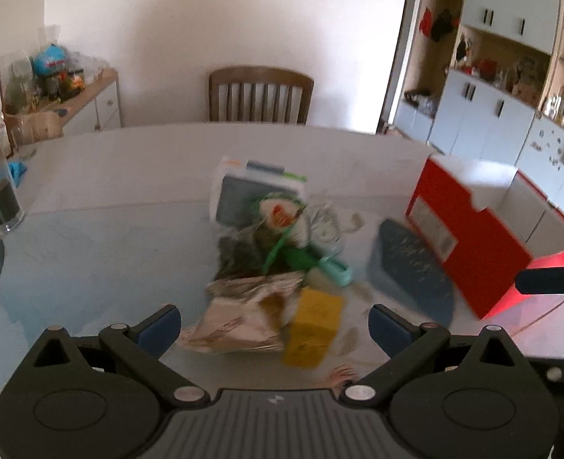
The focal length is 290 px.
Query: Judging from the image, how far is the cluttered sideboard @ 82,94 from the yellow box @ 311,333? Roughly is fine.
Result: ~1050mm
Query: Depth comparison between the crinkly foil packet @ 238,317 and the open red box @ 469,231: which is farther?
Result: The open red box
Query: Measure how much further back the spot at pixel 217,100 is relative to the cluttered sideboard @ 82,94. Roughly is fine.
Result: ~393mm
Query: how far away is the crinkly foil packet @ 238,317 from the spot at pixel 255,271
Roughly is fine.
Result: ~75mm
Query: What distance is the spot at pixel 255,271 from the camera at? Roughly is fine.
Result: ~274mm
Query: Relative to the camera, is the wooden chair @ 261,94 farther off than the yellow box @ 311,333? Yes or no?
Result: Yes
Query: How far away from the viewer does the spot at pixel 318,342 sit? Roughly is fine.
Result: ~202mm
